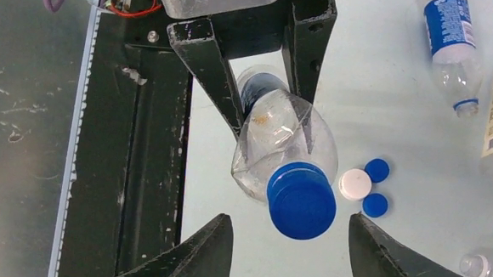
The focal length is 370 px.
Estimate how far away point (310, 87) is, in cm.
22.2
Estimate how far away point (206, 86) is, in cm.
20.6
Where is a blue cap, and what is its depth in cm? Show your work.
Location: (301, 200)
Edge pixels: (269, 207), (333, 194)
Span in pixels = √((333 - 269)² + (207 - 194)²) = 65 px
Real span ≈ 2.8 cm
Depth = focal length × real span / span in pixels = 370 × 2.8 / 65 = 15.9 cm
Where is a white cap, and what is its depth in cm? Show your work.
Location: (354, 183)
Edge pixels: (341, 194), (368, 175)
Span in pixels = √((368 - 341)² + (194 - 175)²) = 33 px
Real span ≈ 4.3 cm
Depth = focal length × real span / span in pixels = 370 × 4.3 / 33 = 48.2 cm
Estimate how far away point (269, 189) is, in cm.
16.4
